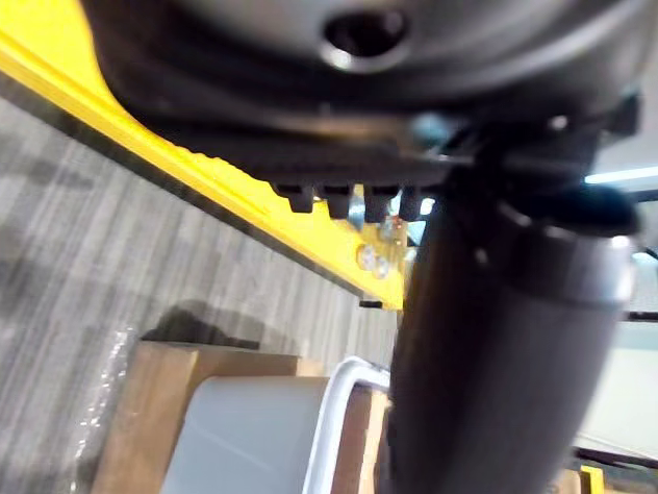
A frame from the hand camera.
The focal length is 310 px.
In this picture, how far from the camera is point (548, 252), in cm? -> 4.2 cm
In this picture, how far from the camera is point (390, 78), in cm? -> 4.4 cm
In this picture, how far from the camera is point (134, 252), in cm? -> 72.1 cm
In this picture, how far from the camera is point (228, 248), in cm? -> 93.1 cm
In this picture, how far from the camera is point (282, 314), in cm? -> 112.1 cm
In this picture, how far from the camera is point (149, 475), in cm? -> 57.2 cm
